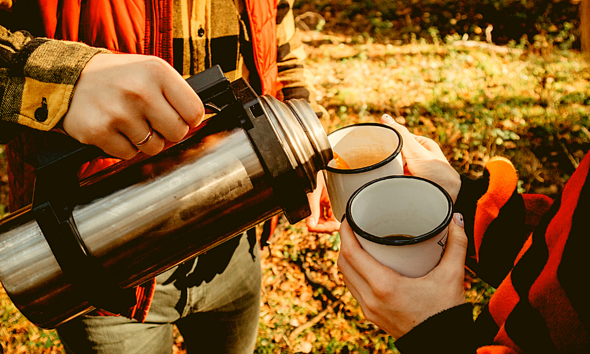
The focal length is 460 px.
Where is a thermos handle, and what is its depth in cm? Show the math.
Position in the image: (62, 205)
Endpoints: (57, 260), (216, 65)
Apparent size = √((216 - 57)² + (260 - 65)²) = 252 px
Actual size ≈ 16.6 cm
Depth = focal length × actual size / apparent size = 460 × 16.6 / 252 = 30.3 cm
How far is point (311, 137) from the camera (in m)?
0.33
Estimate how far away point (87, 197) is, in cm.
30.8
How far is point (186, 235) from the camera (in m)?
0.32
